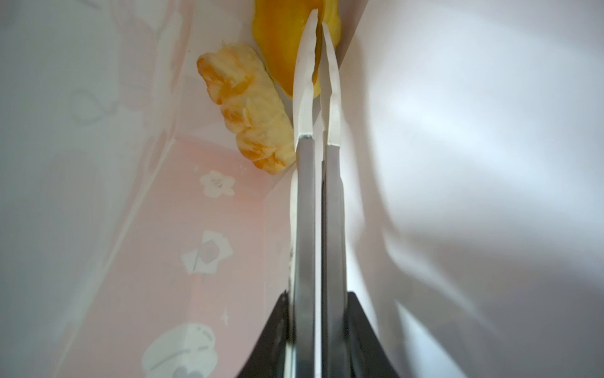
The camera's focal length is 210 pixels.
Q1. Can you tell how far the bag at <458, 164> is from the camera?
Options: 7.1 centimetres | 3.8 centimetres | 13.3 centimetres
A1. 7.1 centimetres

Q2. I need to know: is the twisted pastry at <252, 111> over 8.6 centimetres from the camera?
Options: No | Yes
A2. Yes

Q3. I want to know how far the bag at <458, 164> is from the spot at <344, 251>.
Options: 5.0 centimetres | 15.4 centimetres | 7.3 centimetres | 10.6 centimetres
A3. 5.0 centimetres

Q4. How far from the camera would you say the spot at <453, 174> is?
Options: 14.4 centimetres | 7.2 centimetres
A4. 7.2 centimetres

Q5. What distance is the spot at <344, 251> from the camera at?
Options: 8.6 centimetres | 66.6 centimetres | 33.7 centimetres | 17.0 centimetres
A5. 8.6 centimetres

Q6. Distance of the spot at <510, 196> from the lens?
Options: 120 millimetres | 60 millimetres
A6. 60 millimetres

